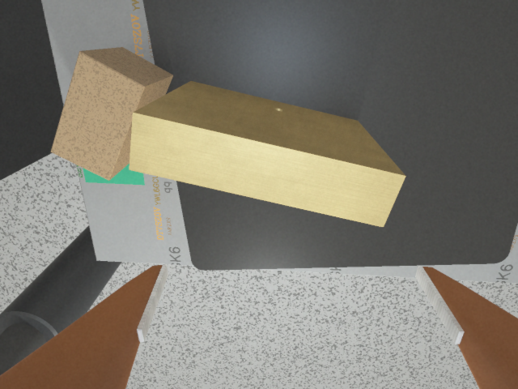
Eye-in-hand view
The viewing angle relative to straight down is 25°.
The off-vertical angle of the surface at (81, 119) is 90°.
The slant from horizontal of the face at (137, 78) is 89°.
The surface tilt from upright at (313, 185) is 90°.
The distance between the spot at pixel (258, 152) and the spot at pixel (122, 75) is 13 centimetres.
